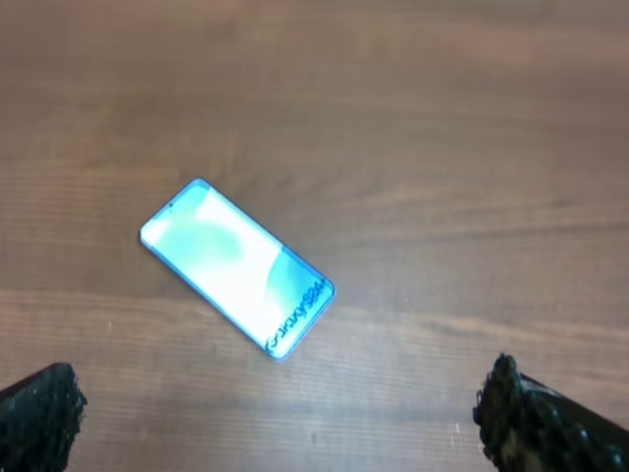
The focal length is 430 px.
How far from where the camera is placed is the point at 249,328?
0.329 meters

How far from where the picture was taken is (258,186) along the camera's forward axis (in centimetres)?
38.9

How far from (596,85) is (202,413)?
0.529 m

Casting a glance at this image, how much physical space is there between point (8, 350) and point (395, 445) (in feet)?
0.985

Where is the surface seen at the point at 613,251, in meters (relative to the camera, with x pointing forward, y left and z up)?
(0.406, -0.275, -0.014)

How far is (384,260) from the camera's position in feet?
1.229

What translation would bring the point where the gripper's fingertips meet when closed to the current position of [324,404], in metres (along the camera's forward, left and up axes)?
(0.227, -0.014, -0.093)

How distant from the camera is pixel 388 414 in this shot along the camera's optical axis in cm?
32.5

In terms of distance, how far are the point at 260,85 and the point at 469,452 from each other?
378 millimetres

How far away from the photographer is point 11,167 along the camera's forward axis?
1.208ft

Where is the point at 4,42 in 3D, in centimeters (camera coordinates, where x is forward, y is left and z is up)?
(42.3, 32.6, 20.3)

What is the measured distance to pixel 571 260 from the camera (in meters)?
0.397

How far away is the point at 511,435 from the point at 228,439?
26.0 centimetres

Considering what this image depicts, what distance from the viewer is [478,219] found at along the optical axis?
1.321 feet

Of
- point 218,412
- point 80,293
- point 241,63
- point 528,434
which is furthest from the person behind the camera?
point 241,63

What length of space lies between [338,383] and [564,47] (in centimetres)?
46.5

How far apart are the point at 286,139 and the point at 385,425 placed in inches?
10.46

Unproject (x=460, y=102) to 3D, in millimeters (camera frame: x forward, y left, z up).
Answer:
(458, -153, 140)

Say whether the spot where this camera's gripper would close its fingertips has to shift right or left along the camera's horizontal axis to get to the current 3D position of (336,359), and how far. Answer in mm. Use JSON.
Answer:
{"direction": "right", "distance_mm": 23}

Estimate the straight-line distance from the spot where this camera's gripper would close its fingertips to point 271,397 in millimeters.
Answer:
242

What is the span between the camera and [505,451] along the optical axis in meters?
0.092

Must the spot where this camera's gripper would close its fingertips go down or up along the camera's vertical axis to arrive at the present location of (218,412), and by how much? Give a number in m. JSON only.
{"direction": "down", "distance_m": 0.097}

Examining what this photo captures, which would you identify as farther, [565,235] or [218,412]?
[565,235]

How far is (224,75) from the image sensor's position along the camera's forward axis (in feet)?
1.435

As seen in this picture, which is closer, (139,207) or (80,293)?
(80,293)

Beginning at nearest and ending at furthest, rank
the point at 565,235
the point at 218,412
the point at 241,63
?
the point at 218,412 < the point at 565,235 < the point at 241,63

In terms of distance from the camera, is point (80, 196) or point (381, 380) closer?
point (381, 380)
